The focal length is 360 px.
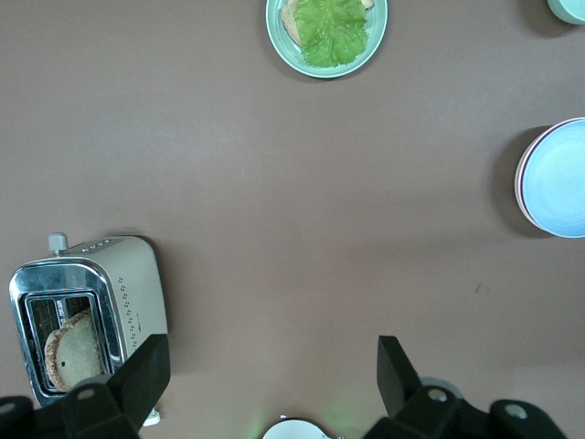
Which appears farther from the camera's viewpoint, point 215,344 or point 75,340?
point 215,344

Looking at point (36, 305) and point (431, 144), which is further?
point (431, 144)

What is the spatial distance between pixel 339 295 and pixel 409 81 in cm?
40.4

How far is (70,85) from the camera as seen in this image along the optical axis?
620 mm

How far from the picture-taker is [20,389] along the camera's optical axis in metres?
0.726

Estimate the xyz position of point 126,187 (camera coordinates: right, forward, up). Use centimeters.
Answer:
(-31.1, 65.0, 6.7)

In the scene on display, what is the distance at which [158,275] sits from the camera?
64.7cm

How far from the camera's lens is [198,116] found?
0.625 metres

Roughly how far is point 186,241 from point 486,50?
0.627 meters

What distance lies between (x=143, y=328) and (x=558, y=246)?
75.2cm

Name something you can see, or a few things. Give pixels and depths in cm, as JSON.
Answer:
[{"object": "toaster", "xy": [135, 288], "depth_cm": 56.5}]

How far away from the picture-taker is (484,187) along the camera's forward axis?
636 mm

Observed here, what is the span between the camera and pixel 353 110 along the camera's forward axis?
618 millimetres

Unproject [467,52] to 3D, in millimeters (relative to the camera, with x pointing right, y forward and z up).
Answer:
(293, 597, 291)

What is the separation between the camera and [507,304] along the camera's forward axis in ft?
2.212

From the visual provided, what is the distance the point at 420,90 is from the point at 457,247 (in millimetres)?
292

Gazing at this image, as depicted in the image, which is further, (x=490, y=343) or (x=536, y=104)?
(x=490, y=343)

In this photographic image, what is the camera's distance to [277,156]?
634mm
